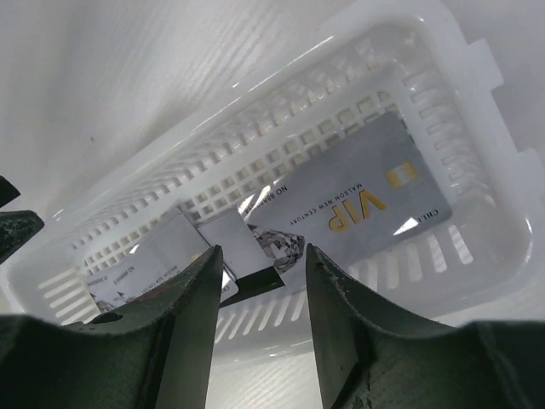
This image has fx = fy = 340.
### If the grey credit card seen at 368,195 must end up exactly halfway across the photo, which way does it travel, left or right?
Left.

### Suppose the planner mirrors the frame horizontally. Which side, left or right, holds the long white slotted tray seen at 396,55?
Left.

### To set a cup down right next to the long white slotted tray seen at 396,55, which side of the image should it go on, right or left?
Right.

